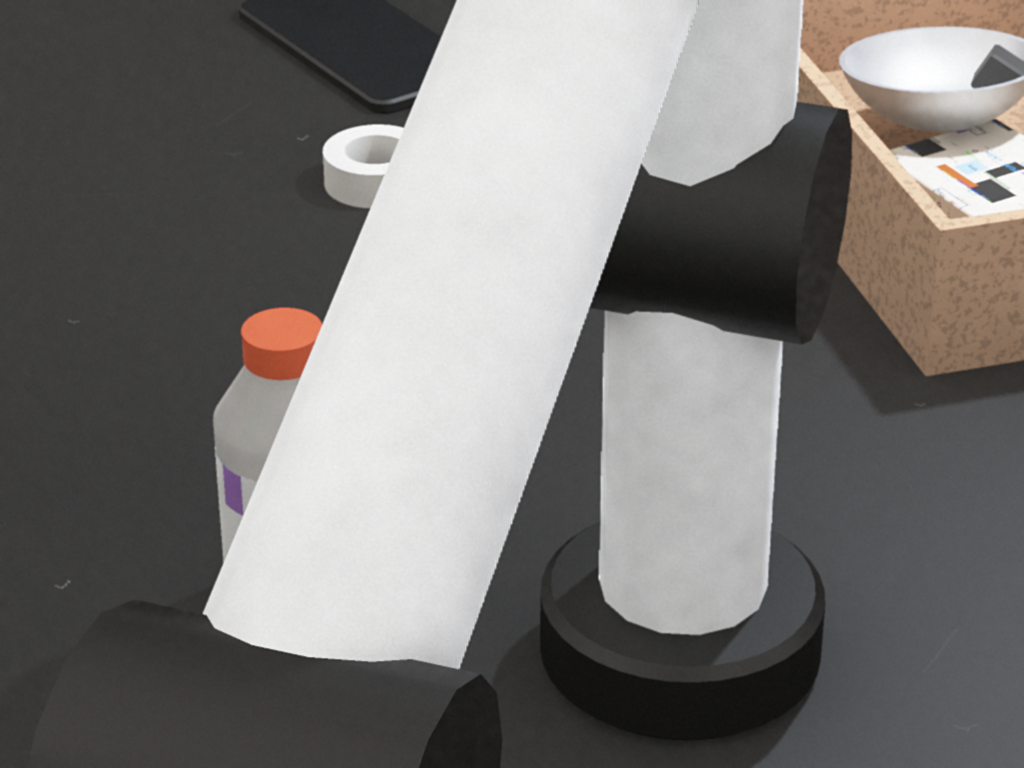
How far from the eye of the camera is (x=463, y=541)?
63.8 centimetres

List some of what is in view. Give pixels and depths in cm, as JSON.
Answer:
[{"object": "phone", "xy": [351, 45], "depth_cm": 145.3}, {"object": "bowl", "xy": [931, 71], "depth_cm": 136.9}]

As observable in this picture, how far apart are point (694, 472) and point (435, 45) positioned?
0.57 meters

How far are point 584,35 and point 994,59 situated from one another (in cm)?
65.3

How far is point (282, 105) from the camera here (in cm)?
141.1

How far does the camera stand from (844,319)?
1227 millimetres

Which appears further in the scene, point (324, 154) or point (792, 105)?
point (324, 154)

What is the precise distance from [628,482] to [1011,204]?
0.38 m

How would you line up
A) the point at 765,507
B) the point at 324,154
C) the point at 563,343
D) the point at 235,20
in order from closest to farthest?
1. the point at 563,343
2. the point at 765,507
3. the point at 324,154
4. the point at 235,20

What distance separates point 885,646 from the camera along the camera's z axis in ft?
3.36

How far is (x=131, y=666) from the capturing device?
606 millimetres

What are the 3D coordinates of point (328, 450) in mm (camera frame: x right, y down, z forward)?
(-44, 16, 638)

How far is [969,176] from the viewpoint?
4.203ft

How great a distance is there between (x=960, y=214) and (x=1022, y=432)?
0.486ft

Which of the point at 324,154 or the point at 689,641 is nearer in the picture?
the point at 689,641

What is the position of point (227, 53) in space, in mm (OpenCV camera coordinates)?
(-157, -183, 1464)

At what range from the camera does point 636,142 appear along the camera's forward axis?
70.5 centimetres

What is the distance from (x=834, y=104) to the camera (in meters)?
1.25
